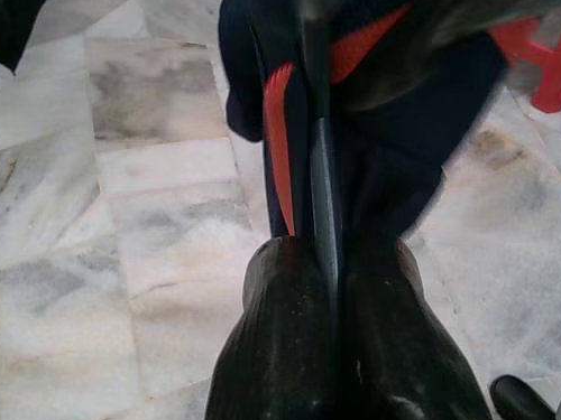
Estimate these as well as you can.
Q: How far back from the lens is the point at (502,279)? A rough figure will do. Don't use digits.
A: eighty-four centimetres
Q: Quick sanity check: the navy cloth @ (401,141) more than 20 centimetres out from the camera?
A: no
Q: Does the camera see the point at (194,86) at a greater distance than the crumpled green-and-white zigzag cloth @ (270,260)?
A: not in this picture
